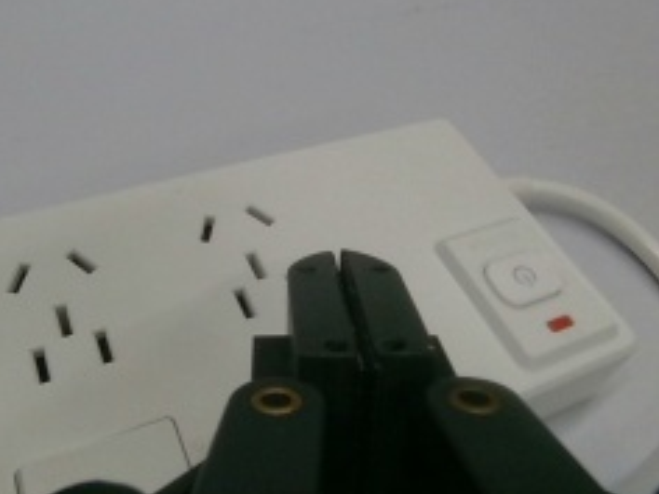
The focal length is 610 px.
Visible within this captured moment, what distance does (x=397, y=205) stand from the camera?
159 millimetres

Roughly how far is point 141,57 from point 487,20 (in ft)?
0.494

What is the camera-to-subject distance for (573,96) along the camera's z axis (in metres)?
0.246

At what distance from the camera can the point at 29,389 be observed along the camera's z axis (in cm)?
11.2

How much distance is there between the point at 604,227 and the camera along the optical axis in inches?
7.77

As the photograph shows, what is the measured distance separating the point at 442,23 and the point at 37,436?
23.2 centimetres

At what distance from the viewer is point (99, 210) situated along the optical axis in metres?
0.143

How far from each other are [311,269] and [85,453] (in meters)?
0.054

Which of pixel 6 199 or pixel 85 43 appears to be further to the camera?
pixel 85 43

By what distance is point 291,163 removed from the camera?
0.164 metres

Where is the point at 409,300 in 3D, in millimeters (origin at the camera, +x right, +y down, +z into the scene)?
(12, 8, 92)

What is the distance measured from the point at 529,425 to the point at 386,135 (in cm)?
12.0

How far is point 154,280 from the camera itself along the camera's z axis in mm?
133

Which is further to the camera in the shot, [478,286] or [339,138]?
[339,138]

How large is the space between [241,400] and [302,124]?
6.02 inches

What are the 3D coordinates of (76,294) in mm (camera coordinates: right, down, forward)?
(-55, 10, 127)

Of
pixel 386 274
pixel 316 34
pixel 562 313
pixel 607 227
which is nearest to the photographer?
pixel 386 274

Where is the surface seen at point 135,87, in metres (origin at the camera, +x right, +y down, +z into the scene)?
(-0.069, -0.057, 0.211)

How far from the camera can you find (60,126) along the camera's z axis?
19.3 centimetres

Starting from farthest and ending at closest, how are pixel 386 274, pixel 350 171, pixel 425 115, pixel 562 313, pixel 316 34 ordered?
pixel 316 34 → pixel 425 115 → pixel 350 171 → pixel 562 313 → pixel 386 274

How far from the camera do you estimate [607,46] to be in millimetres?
275

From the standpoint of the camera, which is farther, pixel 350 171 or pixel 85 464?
pixel 350 171

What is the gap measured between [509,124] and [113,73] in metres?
0.145
